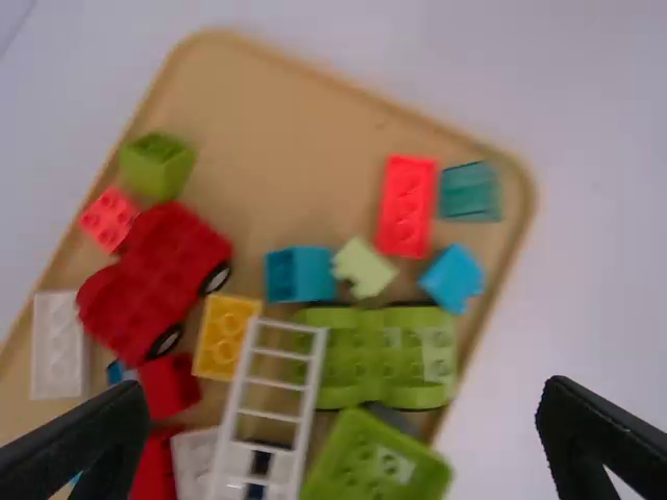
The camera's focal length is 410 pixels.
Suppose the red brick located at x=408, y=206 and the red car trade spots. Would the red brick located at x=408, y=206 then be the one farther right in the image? no
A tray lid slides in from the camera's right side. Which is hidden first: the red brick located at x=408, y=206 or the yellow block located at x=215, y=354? the red brick
